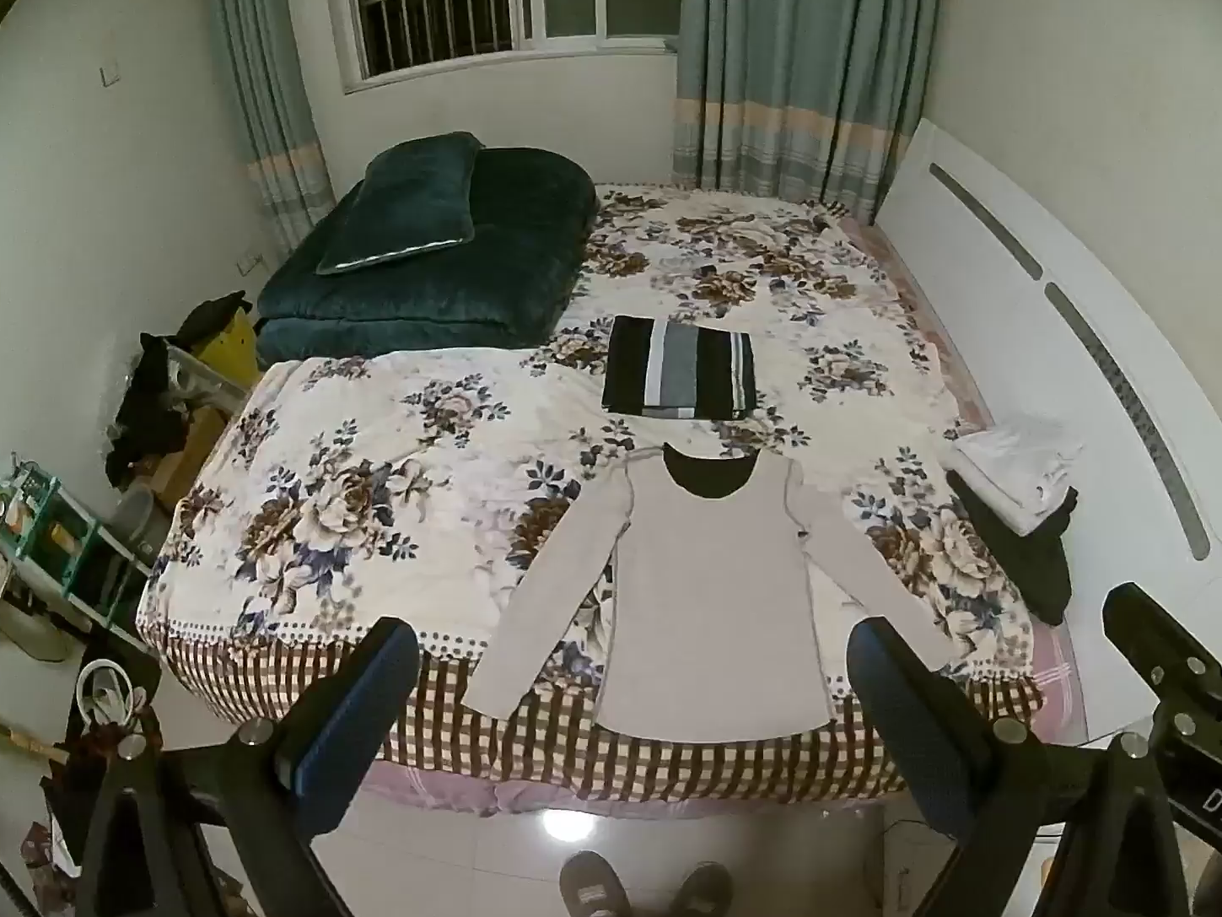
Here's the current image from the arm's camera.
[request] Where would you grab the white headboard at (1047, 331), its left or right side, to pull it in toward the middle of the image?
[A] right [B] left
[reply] [B]
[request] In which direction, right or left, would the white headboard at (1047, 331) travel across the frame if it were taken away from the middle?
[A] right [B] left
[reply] [A]
